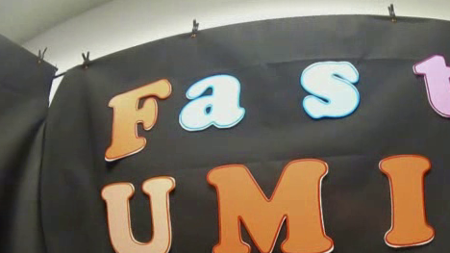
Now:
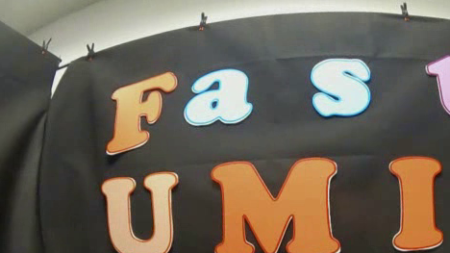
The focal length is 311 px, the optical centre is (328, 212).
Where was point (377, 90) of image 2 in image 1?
[366, 92]
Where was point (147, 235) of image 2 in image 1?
[147, 238]
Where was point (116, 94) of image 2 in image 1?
[113, 102]
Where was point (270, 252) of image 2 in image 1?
[266, 251]
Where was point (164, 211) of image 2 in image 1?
[163, 214]
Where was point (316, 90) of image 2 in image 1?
[306, 93]
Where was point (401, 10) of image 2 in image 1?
[389, 11]
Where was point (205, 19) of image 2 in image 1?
[197, 26]
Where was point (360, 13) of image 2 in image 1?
[348, 16]
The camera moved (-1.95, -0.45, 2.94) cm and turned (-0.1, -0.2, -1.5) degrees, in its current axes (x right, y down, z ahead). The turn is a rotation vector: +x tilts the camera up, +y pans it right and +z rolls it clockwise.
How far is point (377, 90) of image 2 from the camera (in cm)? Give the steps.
Match in image 1: (366, 92)
Lens distortion: too large to triangulate
Estimated depth ≈ 98.9 cm
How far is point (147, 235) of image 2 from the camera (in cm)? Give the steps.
Match in image 1: (147, 238)
Lens distortion: too large to triangulate
Estimated depth ≈ 90.3 cm
